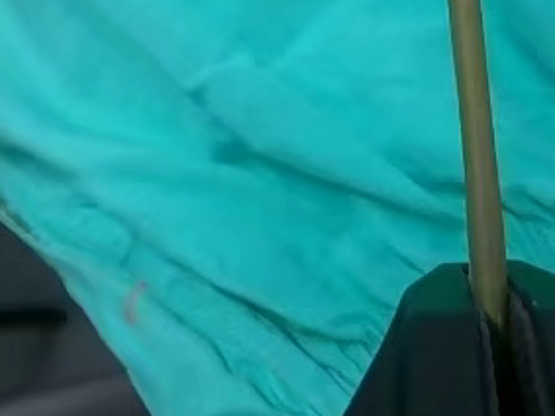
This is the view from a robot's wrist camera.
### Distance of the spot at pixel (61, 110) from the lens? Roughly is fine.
~172 mm

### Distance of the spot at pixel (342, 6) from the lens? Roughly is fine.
~155 mm

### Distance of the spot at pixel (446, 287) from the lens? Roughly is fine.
~83 mm

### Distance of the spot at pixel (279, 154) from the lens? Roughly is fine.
~147 mm

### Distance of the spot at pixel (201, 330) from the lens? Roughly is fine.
~147 mm

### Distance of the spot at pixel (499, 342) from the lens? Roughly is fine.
~79 mm

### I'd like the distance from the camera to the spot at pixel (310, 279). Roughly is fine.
~139 mm

